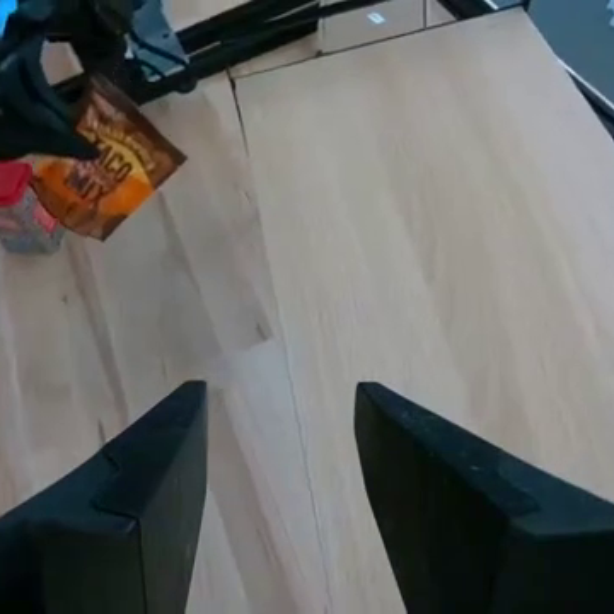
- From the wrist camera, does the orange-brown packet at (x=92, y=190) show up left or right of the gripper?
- Left.
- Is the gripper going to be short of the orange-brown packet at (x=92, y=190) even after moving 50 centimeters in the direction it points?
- No.
